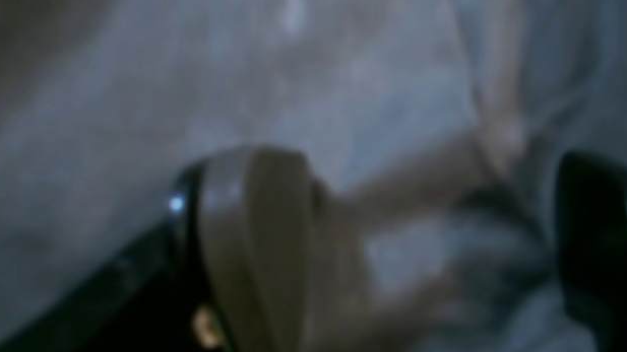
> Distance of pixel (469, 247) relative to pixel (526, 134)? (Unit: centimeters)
~2.8 centimeters
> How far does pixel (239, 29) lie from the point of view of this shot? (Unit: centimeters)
~15.1 centimeters
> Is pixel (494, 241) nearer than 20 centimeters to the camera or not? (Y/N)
Y
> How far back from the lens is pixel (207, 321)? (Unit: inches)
~3.5 inches
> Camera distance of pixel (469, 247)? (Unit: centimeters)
~12.0 centimeters
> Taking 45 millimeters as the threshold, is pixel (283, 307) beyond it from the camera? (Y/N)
Y
